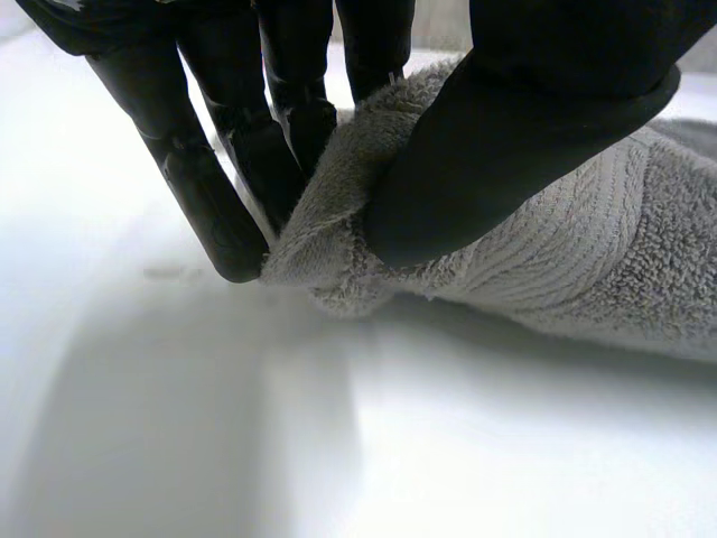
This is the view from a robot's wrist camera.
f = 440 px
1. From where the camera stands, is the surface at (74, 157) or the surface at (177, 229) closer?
surface at (177, 229)
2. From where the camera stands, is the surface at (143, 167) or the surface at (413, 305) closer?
surface at (413, 305)
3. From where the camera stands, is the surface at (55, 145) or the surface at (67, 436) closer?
surface at (67, 436)
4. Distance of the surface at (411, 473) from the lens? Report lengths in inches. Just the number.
6.2
